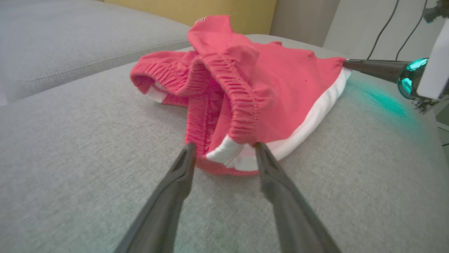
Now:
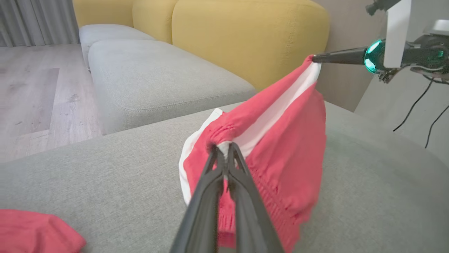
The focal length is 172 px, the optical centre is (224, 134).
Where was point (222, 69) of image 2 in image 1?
[162, 18]
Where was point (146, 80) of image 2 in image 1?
[50, 40]
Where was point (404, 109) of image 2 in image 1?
[371, 40]
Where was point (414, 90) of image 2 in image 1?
[379, 18]
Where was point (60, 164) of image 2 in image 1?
out of view
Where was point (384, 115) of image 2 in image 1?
[351, 51]
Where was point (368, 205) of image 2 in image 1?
[348, 142]
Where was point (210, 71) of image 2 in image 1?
[144, 20]
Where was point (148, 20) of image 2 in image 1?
out of view
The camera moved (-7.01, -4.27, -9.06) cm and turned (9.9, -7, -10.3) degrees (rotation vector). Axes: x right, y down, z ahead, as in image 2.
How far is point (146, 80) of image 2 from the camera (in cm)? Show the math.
Same point in image 1: (50, 40)
Lens distortion: too large to triangulate
Estimated depth ≈ 57.7 cm
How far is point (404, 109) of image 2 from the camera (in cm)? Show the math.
Same point in image 1: (371, 40)
Lens distortion: too large to triangulate
Estimated depth ≈ 81.3 cm
